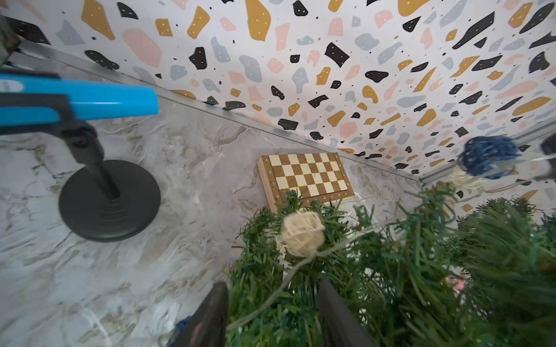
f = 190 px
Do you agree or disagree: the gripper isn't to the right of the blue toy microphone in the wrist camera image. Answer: Disagree.
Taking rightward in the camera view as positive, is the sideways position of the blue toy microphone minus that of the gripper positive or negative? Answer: Negative.
